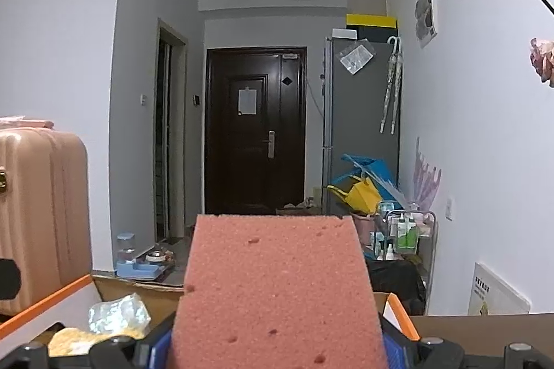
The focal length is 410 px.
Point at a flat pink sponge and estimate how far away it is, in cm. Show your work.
Position in the image: (279, 322)
Endpoints: (173, 323), (379, 323)
Size in the image = 379 - 173 = 206 px
True size ~ 6.3 cm
Depth = focal length * true size / size in the image = 410 * 6.3 / 206 = 12.5 cm
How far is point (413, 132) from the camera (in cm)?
241.5
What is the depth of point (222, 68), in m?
4.572
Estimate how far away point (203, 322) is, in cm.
12.1
